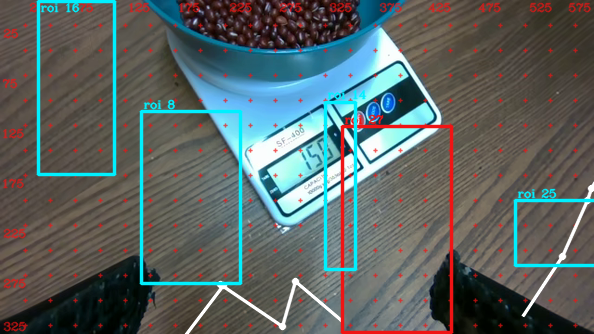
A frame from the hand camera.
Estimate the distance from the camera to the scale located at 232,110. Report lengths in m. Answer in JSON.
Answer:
{"result_m": 0.217}
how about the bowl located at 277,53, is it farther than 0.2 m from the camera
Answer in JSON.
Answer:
{"result": false}
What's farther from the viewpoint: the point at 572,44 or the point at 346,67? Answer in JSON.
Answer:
{"result": "point at 572,44"}
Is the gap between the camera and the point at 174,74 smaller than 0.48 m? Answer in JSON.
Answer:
{"result": true}
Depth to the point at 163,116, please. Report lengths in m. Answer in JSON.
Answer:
{"result_m": 0.236}
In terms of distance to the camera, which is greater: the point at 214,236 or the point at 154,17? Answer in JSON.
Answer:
{"result": "point at 154,17"}
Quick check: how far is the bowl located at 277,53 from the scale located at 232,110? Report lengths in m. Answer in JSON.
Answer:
{"result_m": 0.088}
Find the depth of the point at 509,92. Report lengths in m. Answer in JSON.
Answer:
{"result_m": 0.260}
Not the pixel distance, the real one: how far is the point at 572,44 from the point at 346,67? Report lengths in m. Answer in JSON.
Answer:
{"result_m": 0.224}
